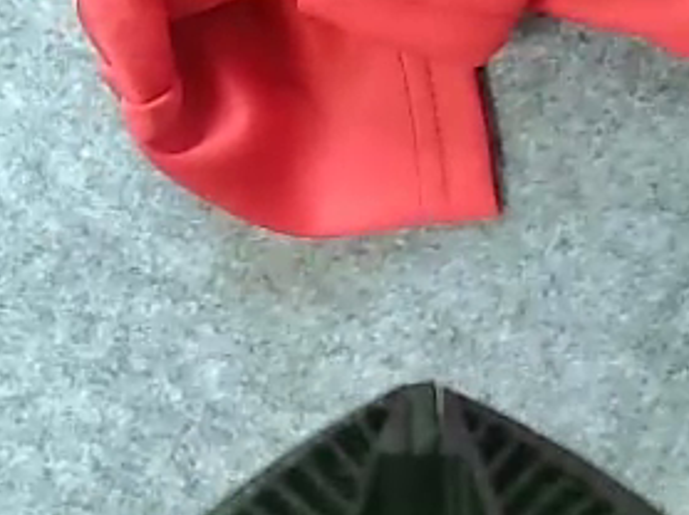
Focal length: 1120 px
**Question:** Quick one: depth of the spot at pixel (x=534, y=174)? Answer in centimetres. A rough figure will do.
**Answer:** 26 centimetres.

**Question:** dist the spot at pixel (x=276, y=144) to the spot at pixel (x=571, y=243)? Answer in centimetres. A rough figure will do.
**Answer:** 7 centimetres

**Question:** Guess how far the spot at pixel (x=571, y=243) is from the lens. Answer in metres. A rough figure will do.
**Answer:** I'd say 0.26 metres.

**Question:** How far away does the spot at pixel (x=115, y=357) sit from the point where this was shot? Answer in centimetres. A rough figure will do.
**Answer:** Its depth is about 30 centimetres.

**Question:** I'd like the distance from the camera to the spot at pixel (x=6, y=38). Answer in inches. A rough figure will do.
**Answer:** Looks like 12 inches.

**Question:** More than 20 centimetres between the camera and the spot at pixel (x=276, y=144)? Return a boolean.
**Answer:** True

